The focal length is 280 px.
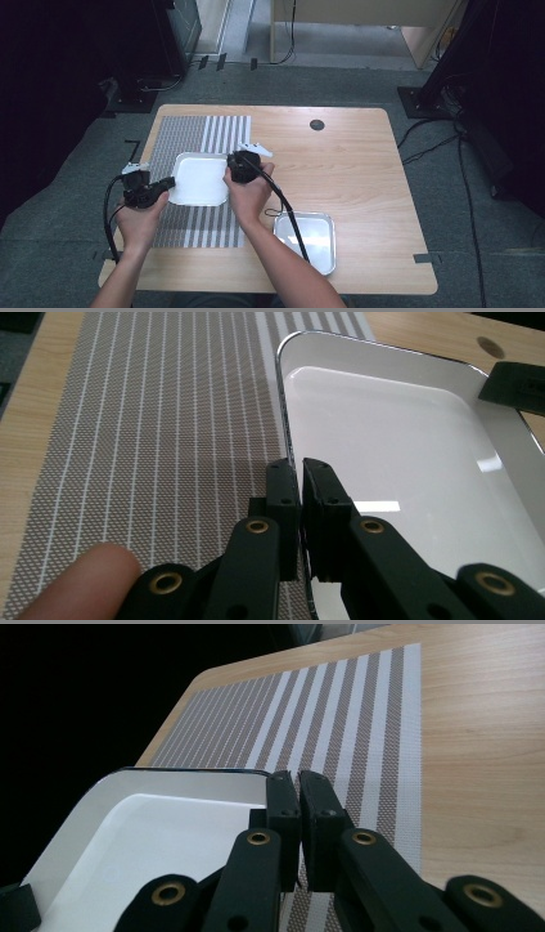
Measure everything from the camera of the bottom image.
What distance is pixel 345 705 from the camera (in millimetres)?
263

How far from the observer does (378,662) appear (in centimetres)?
27.9

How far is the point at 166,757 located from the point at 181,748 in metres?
0.023

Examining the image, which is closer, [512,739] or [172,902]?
[172,902]

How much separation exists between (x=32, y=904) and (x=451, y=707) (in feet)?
0.976

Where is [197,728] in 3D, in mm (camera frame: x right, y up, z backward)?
(-93, 62, -350)

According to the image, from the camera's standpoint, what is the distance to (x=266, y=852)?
0.065m

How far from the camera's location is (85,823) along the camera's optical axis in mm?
172

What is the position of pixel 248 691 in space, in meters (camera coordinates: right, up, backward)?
(-0.029, 0.109, -0.351)

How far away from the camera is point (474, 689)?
21.3cm

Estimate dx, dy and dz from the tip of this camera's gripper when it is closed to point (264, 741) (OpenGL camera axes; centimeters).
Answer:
(-1.7, 4.3, -16.8)

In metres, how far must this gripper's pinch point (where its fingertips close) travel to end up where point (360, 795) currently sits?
0.103

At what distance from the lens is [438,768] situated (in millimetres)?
188

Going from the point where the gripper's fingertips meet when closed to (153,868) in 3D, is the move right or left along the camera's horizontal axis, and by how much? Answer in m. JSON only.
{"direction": "left", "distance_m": 0.072}

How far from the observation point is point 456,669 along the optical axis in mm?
232

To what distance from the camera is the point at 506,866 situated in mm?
142

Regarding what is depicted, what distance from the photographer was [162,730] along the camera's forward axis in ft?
1.273

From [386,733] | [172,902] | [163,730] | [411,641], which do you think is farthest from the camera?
[163,730]

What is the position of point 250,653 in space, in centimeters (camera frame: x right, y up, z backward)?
(-9.4, 53.5, -119.1)

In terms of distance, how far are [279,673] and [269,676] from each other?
15 millimetres

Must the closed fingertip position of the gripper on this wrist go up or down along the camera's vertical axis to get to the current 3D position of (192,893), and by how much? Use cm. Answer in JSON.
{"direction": "down", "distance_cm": 1.6}

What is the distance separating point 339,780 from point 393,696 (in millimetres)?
96

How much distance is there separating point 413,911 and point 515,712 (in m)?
0.210

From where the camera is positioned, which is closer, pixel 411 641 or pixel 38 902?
pixel 38 902

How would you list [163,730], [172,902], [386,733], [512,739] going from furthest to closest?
1. [163,730]
2. [386,733]
3. [512,739]
4. [172,902]

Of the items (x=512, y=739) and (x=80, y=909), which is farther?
(x=512, y=739)

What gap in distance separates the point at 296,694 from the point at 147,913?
11.18 inches
